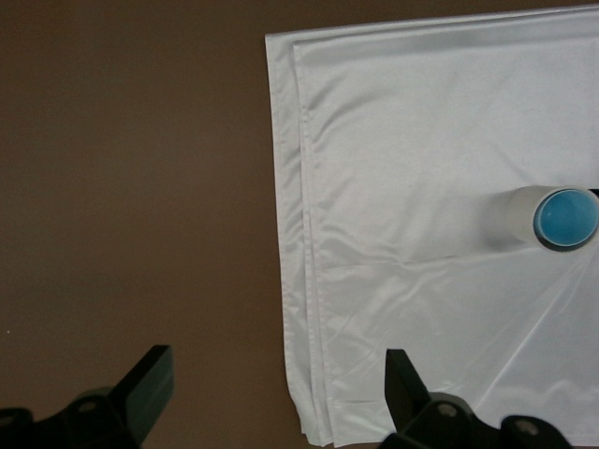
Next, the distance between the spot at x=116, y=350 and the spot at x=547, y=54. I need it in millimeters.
850
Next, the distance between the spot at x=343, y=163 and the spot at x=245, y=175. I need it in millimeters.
159
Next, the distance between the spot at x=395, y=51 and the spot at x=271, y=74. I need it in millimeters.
189
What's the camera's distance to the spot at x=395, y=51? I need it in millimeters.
540
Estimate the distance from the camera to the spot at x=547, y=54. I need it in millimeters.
527
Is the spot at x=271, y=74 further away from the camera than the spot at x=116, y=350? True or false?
false
